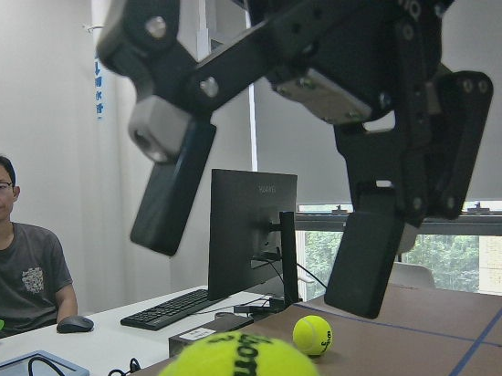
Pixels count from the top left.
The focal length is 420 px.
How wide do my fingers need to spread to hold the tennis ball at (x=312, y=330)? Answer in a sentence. The tennis ball at (x=312, y=330) is roughly 0.065 meters across.
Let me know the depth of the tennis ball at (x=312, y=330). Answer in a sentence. The distance between the lens and the tennis ball at (x=312, y=330) is 0.726 meters.
